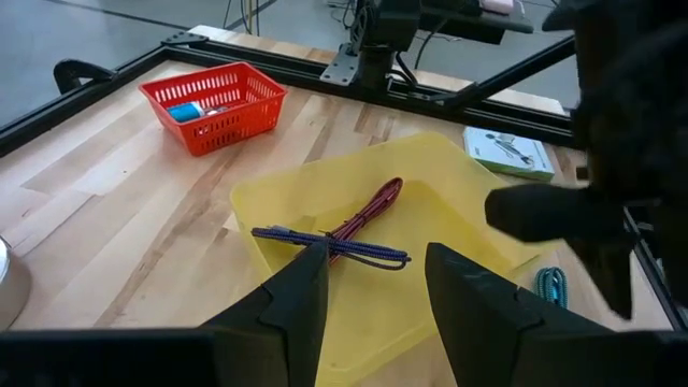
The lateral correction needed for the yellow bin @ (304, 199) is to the left.
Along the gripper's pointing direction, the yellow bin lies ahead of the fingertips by 0.256 m.
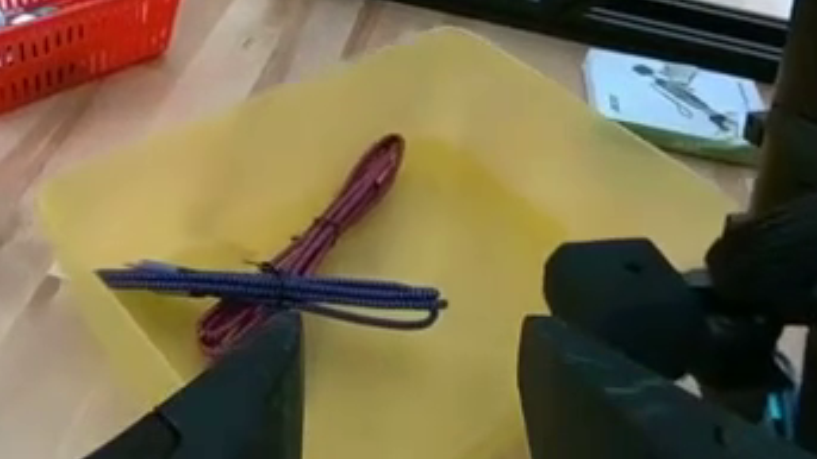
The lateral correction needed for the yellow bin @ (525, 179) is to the right.
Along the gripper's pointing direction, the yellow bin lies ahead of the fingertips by 0.319 m.
